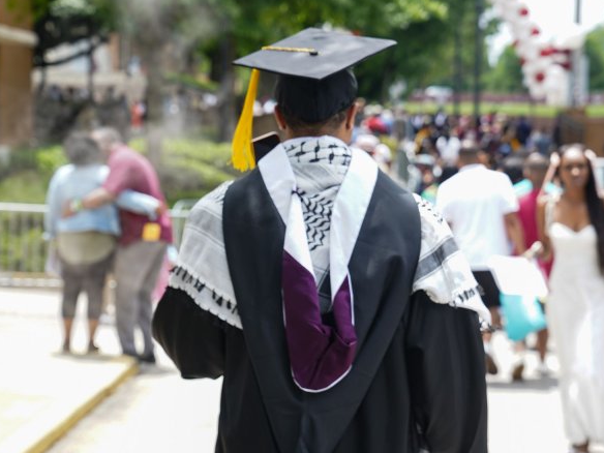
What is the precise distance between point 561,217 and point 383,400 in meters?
3.98

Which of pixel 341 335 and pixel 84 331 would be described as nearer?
pixel 341 335

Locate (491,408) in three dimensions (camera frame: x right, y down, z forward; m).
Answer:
(1.27, 1.22, 7.89)

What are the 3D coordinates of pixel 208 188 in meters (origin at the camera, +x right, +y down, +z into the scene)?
(-1.54, -0.62, 19.37)

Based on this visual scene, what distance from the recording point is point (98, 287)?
900cm

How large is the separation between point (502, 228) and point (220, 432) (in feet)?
17.8

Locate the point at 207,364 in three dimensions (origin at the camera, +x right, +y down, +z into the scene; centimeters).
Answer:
(-24, 35, 297)

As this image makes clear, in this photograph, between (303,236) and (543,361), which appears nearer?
(303,236)

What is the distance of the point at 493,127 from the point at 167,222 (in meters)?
24.4

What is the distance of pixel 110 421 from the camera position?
288 inches

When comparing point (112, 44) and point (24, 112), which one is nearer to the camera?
point (24, 112)

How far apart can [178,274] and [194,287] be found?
82 mm

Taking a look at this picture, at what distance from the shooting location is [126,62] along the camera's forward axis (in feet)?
126

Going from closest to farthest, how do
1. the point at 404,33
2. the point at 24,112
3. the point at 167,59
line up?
1. the point at 167,59
2. the point at 24,112
3. the point at 404,33

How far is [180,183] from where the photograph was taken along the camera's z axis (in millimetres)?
19328

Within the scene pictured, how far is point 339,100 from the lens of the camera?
2927 millimetres

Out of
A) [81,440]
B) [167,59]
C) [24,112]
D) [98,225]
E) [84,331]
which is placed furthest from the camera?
[24,112]

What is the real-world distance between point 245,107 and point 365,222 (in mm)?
621

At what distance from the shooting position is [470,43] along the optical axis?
5865 centimetres

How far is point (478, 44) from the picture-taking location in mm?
32868

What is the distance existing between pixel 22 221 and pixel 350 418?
9.57 metres

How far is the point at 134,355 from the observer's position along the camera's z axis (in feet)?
29.6

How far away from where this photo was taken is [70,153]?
28.8 ft
